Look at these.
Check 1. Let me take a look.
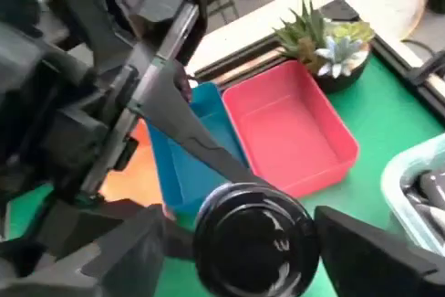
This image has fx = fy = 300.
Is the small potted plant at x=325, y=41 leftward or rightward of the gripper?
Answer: Right.
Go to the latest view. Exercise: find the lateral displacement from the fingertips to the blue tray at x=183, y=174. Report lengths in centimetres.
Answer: Left: 5.9 cm.
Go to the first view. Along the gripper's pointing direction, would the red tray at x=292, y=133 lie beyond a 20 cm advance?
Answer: Yes.
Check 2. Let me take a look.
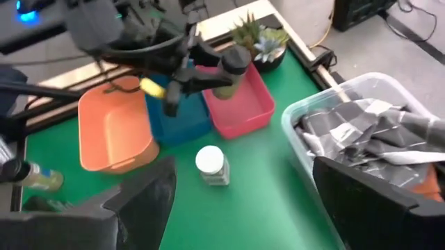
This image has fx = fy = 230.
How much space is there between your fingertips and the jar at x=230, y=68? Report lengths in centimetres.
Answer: 26.2 cm.
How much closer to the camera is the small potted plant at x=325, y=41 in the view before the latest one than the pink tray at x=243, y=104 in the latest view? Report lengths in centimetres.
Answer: 14.0 cm.
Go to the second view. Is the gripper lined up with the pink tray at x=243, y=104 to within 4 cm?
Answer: No.
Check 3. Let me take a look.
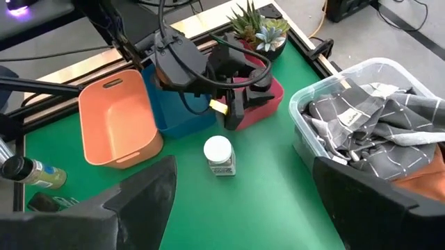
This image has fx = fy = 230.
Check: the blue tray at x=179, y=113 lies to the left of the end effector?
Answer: Yes.
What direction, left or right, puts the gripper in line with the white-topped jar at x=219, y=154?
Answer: Left.
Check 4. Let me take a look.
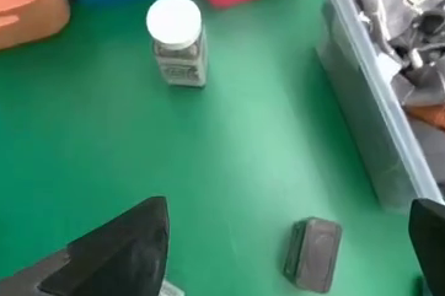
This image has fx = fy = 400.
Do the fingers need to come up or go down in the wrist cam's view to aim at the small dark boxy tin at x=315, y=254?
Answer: Down.
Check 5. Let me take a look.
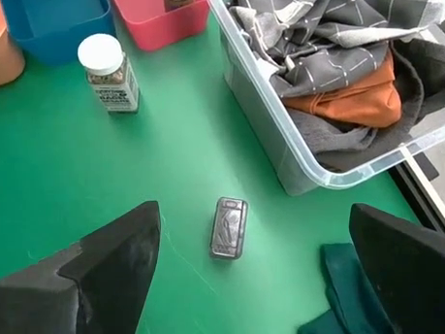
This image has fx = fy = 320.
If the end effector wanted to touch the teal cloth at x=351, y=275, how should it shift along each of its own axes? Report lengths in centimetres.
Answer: Right: 13.1 cm / down: 19.2 cm / forward: 19.4 cm.
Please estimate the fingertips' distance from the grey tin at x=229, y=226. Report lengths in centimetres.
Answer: 20.5 cm.
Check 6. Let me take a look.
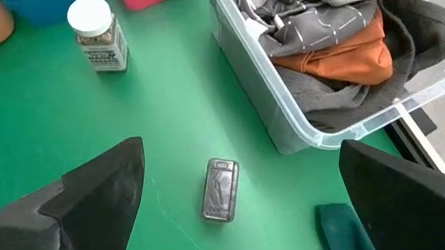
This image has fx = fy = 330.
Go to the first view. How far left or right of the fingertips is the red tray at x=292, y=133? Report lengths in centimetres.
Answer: Right: 11.2 cm.
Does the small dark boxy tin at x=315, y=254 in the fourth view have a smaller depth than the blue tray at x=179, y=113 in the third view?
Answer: Yes.
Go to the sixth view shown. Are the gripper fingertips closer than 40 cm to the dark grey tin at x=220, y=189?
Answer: Yes.
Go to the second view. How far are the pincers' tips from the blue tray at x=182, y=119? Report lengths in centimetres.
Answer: 44.6 cm.
